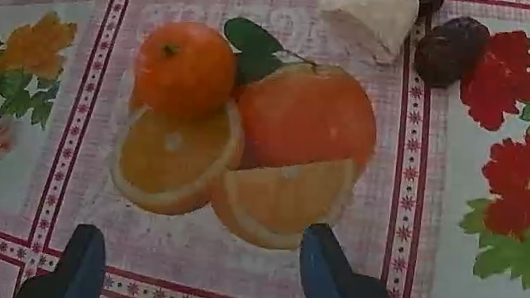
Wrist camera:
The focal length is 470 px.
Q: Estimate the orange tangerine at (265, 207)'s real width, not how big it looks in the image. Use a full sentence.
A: The orange tangerine at (265, 207) is roughly 2.6 centimetres across.
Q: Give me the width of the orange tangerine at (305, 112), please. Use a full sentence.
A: The orange tangerine at (305, 112) measures 4.5 centimetres across.
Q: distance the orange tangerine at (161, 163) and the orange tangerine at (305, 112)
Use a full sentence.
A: A straight line from the orange tangerine at (161, 163) to the orange tangerine at (305, 112) would be 5.1 centimetres long.
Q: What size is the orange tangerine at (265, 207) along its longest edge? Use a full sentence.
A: In real life, the orange tangerine at (265, 207) is about 4.1 centimetres long.
